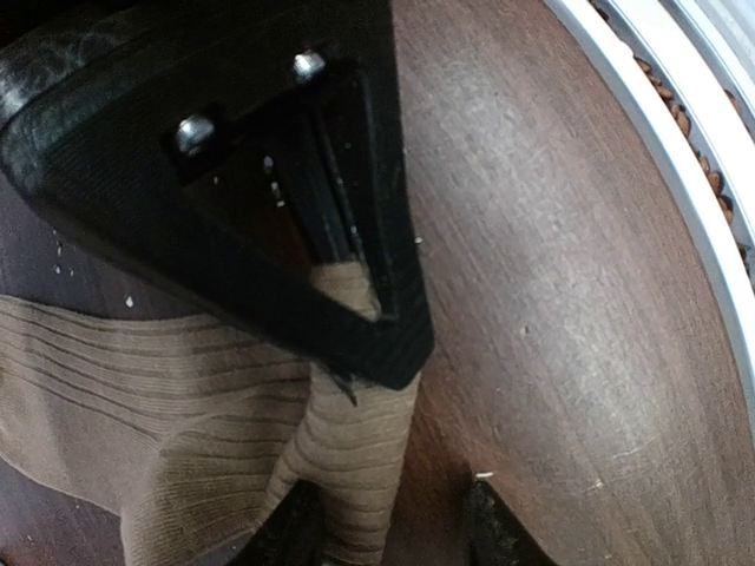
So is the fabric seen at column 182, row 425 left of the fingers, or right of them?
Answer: left
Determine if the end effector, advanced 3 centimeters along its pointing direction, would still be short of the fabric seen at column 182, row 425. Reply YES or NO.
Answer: NO
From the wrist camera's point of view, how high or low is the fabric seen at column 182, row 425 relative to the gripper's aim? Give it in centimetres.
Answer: up by 0.7 centimeters
